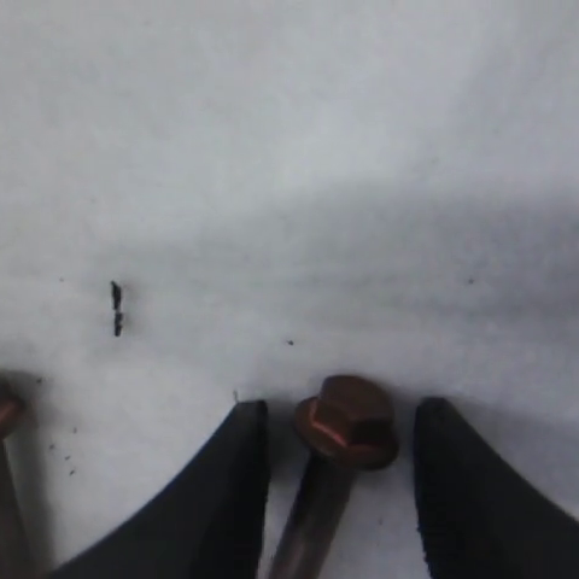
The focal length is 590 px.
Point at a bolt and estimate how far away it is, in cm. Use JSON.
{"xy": [345, 425], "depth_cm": 10.6}
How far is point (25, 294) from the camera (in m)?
0.122
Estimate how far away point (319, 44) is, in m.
0.109
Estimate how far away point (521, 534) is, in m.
0.068
